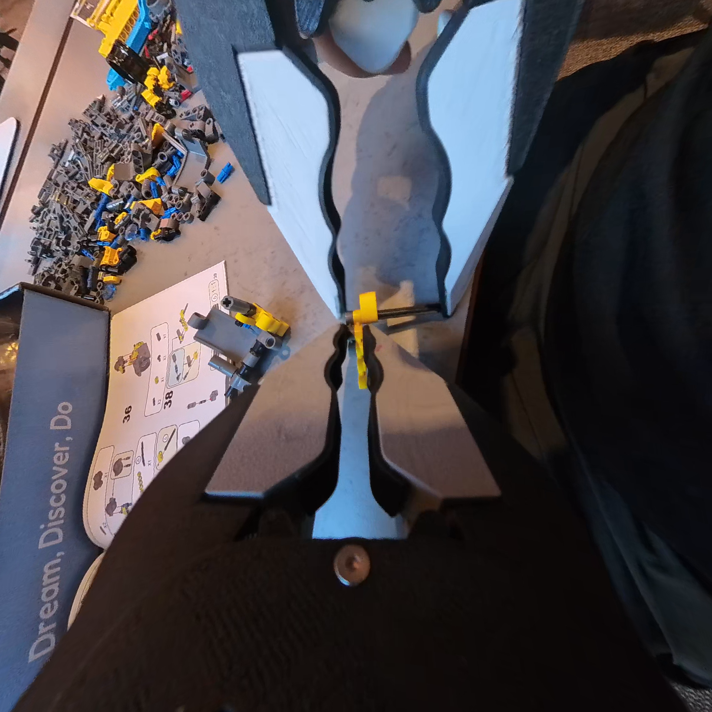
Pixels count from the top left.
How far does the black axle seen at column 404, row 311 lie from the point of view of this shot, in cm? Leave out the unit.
15.2
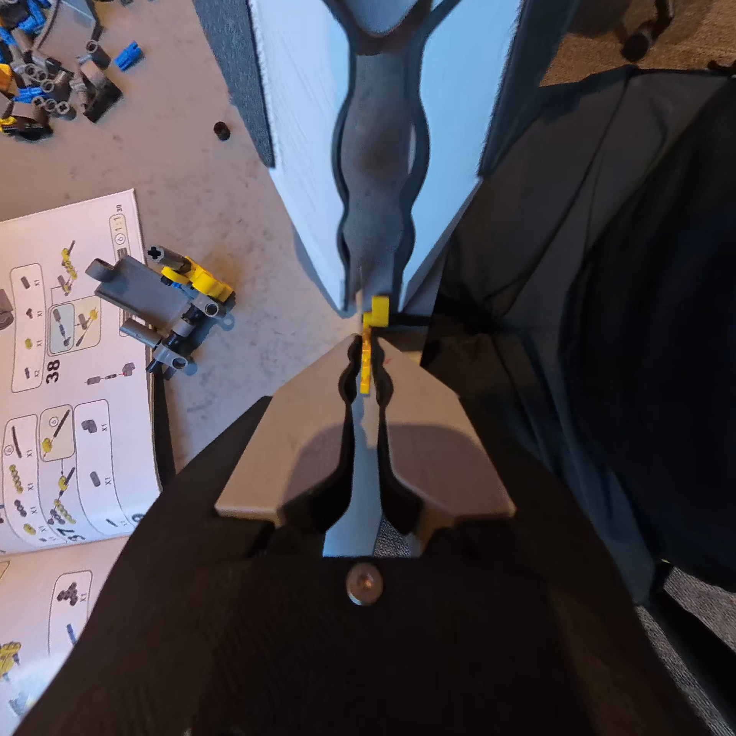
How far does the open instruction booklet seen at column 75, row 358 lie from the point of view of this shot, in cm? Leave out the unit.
16.1
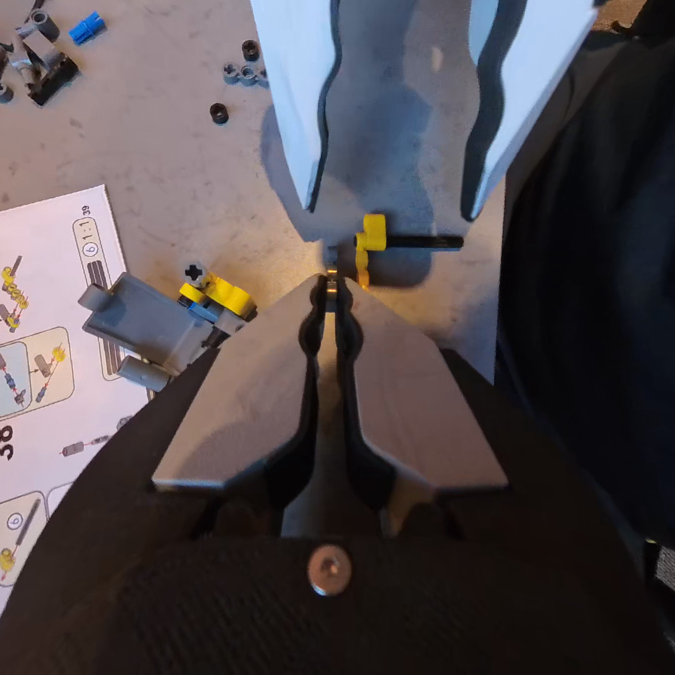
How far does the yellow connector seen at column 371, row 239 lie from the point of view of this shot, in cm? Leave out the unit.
14.9
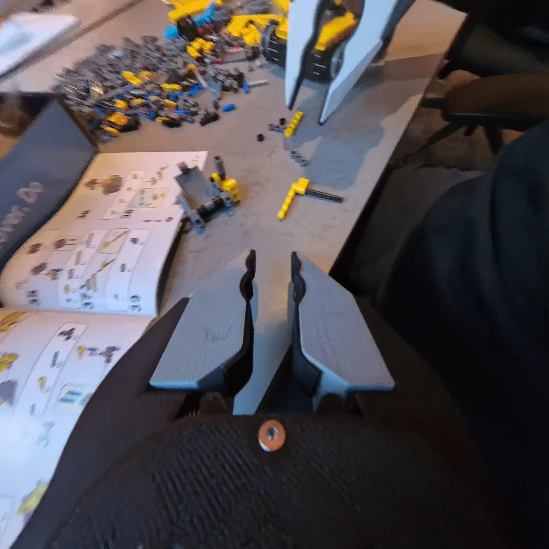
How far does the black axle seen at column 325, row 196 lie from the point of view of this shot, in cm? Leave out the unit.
20.4
